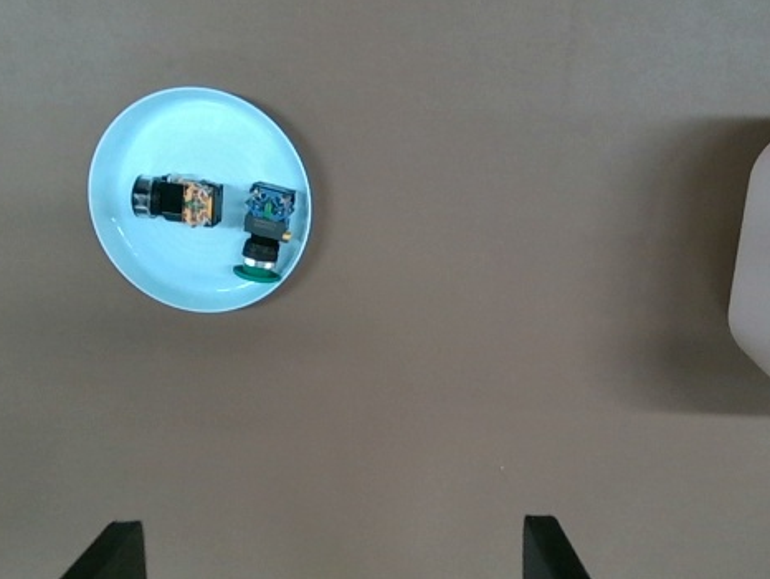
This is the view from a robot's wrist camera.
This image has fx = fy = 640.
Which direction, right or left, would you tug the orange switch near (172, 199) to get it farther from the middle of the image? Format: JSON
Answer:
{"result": "left"}
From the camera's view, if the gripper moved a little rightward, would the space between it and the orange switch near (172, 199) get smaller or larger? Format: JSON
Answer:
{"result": "larger"}
